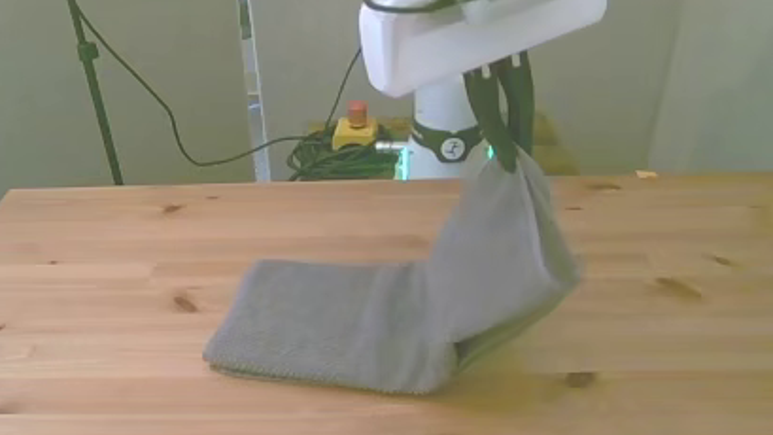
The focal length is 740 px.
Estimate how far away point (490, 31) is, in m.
0.565
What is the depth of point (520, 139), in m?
0.613
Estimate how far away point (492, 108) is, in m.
0.595
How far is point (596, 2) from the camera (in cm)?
58.5
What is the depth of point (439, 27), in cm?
55.1
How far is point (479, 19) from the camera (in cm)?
55.9
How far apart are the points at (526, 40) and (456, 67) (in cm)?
6.2
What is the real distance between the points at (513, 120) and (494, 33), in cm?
7.8
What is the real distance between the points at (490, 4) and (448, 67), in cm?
5.6
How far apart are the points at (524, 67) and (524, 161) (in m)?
0.078
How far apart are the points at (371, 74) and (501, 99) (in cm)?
10.8
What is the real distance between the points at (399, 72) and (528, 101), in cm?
12.1
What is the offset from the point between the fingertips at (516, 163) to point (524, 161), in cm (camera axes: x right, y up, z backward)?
0.4, 0.0, 1.1
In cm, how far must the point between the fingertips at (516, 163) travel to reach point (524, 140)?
2.5
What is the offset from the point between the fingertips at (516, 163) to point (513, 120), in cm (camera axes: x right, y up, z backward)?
-0.9, 3.3, 2.3
